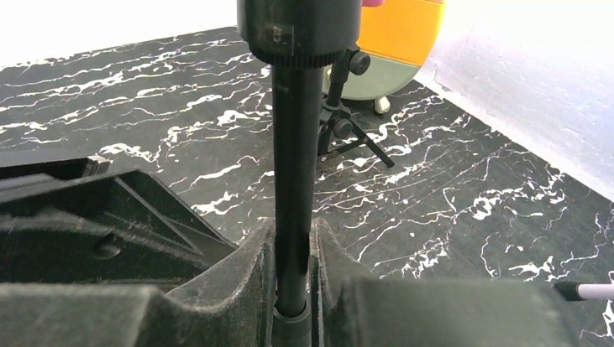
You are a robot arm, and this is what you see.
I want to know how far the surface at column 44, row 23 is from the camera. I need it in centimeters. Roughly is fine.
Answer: 53 cm
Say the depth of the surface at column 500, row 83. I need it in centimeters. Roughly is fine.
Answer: 57 cm
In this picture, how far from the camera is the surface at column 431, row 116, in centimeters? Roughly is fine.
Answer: 58 cm
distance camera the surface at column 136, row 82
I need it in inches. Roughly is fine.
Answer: 21 in
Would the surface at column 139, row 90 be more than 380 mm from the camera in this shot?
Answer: yes
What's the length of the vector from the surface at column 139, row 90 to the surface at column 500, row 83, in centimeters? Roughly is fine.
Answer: 55 cm
